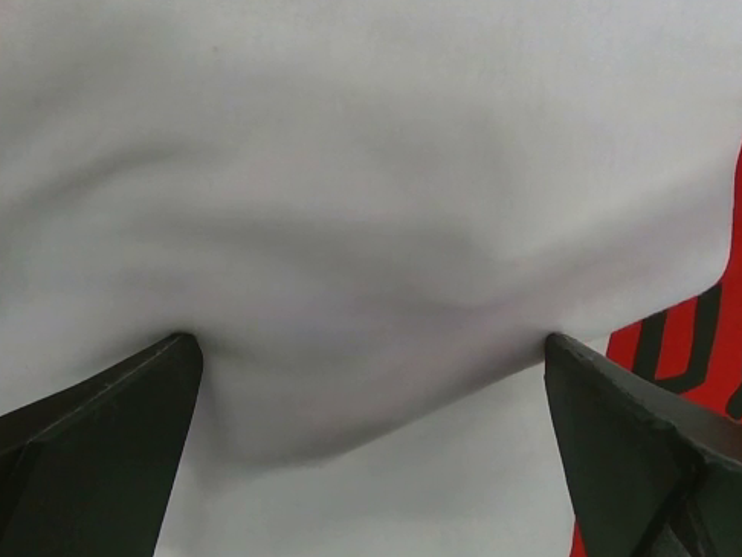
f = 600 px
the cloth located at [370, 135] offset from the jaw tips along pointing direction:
4cm.
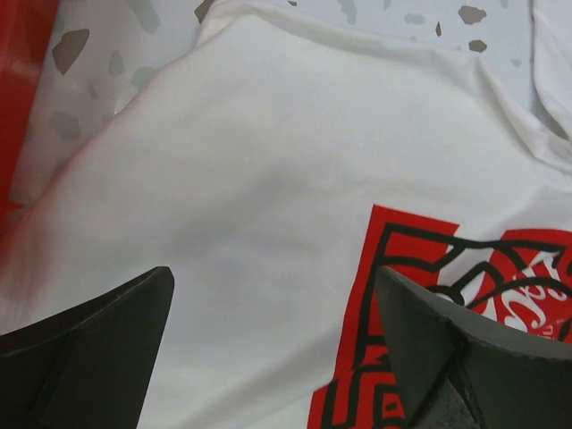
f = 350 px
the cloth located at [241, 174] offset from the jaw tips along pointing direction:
8cm.
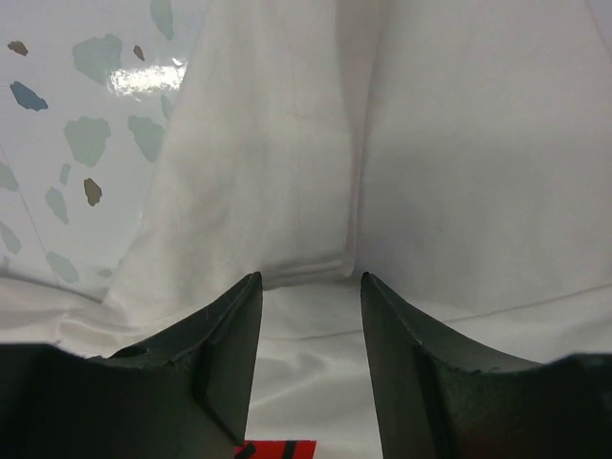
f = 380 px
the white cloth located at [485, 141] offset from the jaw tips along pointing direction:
2cm.
